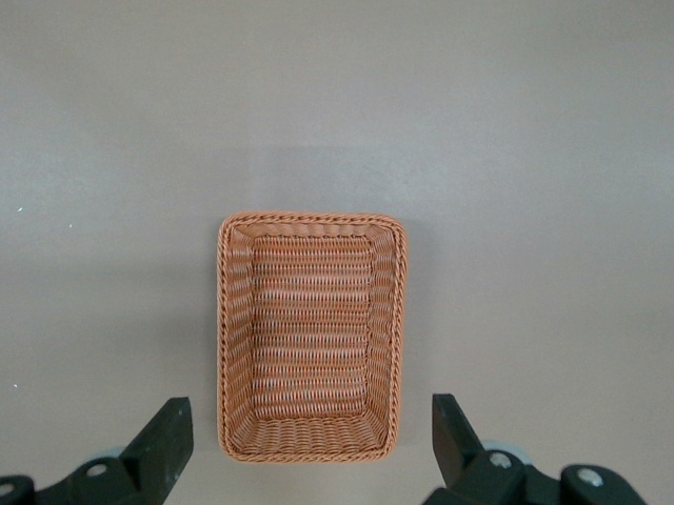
The basket seen at <312, 283> appears at a camera distance of 59.0cm.
The real-world width of the basket seen at <312, 283> is close to 24.2cm.
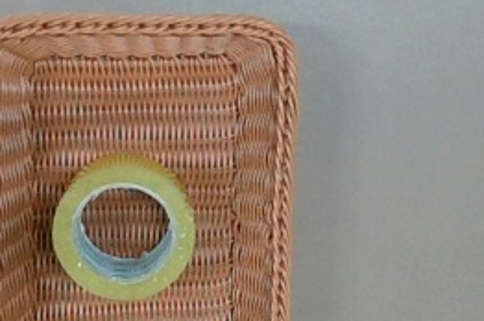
The tape seen at <102, 273> appears at a camera distance of 57.9cm.
The real-world width of the tape seen at <102, 273> is close to 11.0cm.
